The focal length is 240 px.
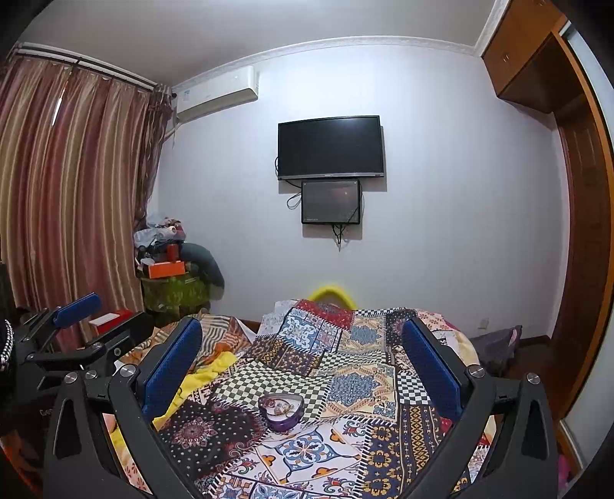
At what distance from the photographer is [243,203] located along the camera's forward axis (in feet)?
5.786

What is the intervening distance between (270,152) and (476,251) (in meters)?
1.651

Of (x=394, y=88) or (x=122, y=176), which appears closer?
(x=394, y=88)

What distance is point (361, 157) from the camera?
140.7 centimetres

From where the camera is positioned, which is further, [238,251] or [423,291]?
[238,251]

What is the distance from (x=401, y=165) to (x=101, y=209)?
223.9 centimetres

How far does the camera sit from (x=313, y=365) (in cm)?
66.3

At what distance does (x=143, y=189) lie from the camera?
1.819m

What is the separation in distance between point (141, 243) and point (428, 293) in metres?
2.223

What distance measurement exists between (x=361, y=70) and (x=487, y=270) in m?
1.738

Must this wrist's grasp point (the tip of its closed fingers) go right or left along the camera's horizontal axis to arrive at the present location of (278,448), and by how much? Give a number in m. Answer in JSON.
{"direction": "left", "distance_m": 0.036}

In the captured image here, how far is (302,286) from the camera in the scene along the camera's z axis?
171.2cm

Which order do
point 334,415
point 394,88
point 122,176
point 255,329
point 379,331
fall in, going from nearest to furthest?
point 334,415 → point 379,331 → point 255,329 → point 394,88 → point 122,176

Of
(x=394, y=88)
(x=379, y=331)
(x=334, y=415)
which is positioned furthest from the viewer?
(x=394, y=88)

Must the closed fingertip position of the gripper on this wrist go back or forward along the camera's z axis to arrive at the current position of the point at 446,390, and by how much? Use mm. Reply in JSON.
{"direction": "back", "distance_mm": 59}

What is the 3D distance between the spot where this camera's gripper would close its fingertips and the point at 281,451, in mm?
332

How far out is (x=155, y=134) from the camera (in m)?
1.780

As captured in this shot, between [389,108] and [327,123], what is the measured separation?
0.470m

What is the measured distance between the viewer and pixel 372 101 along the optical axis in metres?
1.376

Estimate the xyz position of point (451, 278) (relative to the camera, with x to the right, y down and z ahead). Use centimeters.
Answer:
(105.0, 16.6, 138.3)

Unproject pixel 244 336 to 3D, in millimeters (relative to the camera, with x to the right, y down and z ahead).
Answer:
(-281, 426, 1147)

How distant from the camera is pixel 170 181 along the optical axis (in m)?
1.971

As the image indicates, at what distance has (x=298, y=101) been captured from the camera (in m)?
1.531

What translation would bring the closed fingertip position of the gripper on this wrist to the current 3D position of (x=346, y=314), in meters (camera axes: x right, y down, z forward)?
(0.203, 0.227, 0.865)

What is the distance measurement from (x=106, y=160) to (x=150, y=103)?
2.570 ft

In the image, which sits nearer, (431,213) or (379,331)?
(379,331)

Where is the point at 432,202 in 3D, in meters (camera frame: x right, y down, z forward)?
(0.879, -0.343, 1.364)
